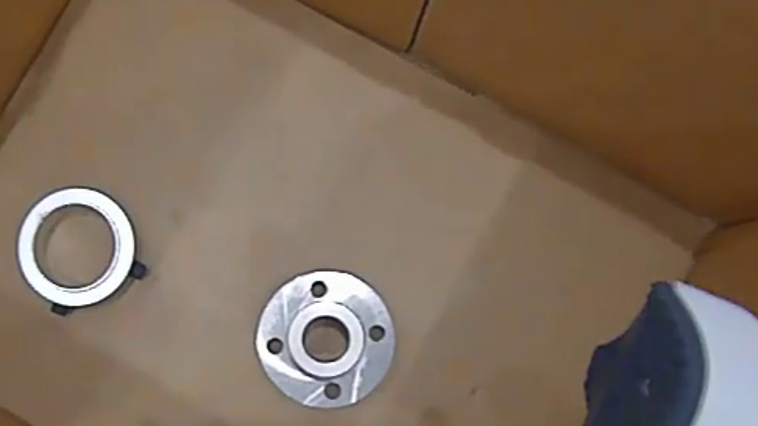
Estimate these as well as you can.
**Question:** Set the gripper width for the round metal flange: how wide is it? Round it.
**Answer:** 6 cm

